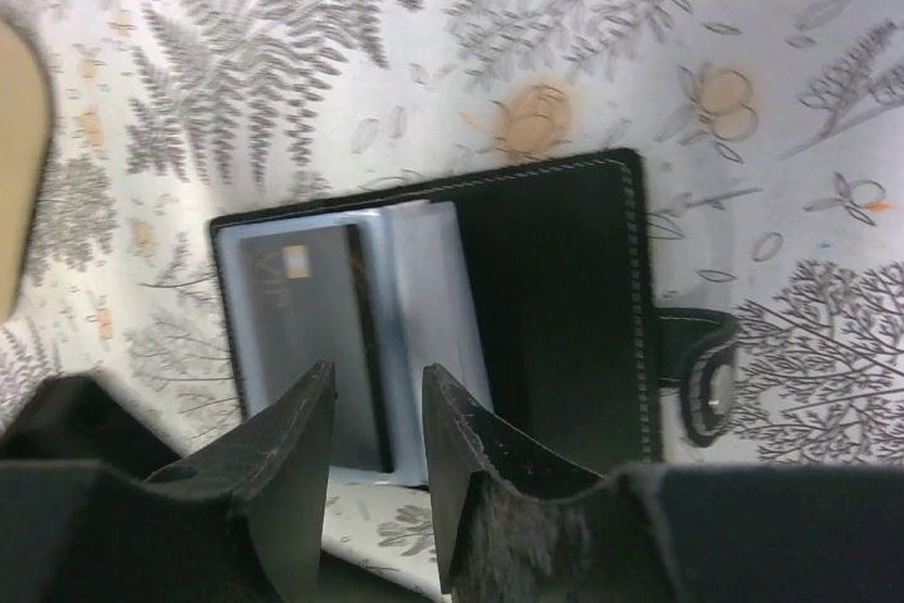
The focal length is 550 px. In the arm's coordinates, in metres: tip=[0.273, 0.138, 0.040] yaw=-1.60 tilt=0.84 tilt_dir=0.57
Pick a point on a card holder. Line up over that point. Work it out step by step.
Card holder: at (559, 289)
Going straight down, the gripper lands at: (425, 350)
Gap right in the picture ≈ 0.040 m
Gap up in the picture ≈ 0.022 m
Picture right, in the arm's axes = (cos(yaw), sin(yaw)) = (cos(-1.60), sin(-1.60)) = (-0.029, -1.000)
Picture up, in the arm's axes = (-sin(yaw), cos(yaw)) = (1.000, -0.029)
Move = gap right · picture right + gap up · picture up = 0.040 · (-0.029, -1.000) + 0.022 · (1.000, -0.029) = (0.021, -0.041) m
Target = tip + move = (0.273, 0.138) + (0.021, -0.041) = (0.294, 0.097) m
Length of the move = √(0.021² + (-0.041)²) = 0.046 m
Lined up before moving (within 0.02 m)? 0.046 ≥ 0.02, so no
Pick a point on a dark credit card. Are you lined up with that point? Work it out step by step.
Dark credit card: at (296, 313)
Going straight down, the gripper lands at: (425, 350)
Gap right in the picture ≈ -0.047 m
Gap up in the picture ≈ 0.008 m
Picture right, in the arm's axes = (cos(yaw), sin(yaw)) = (cos(-1.60), sin(-1.60)) = (-0.029, -1.000)
Picture up, in the arm's axes = (-sin(yaw), cos(yaw)) = (1.000, -0.029)
Move = gap right · picture right + gap up · picture up = -0.047 · (-0.029, -1.000) + 0.008 · (1.000, -0.029) = (0.009, 0.047) m
Target = tip + move = (0.273, 0.138) + (0.009, 0.047) = (0.282, 0.185) m
Length of the move = √(0.009² + 0.047²) = 0.048 m
Lined up (within 0.02 m)? 0.048 ≥ 0.02, so no
